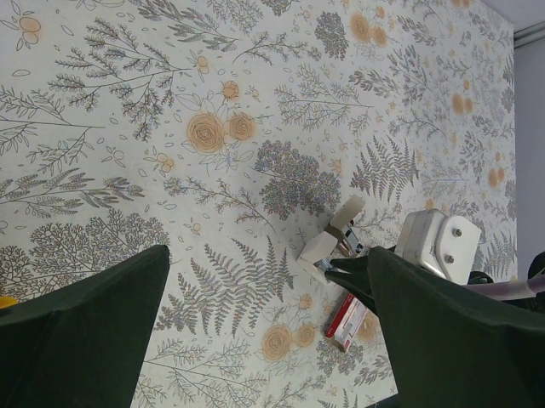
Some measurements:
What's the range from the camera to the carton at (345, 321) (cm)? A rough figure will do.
40 cm.
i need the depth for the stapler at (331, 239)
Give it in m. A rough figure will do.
0.32 m.
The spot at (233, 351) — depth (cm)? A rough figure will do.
34 cm.
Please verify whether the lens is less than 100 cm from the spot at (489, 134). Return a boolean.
True
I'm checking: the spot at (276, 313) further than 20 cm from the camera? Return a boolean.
True
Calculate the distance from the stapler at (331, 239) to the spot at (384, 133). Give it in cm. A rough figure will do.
23 cm.
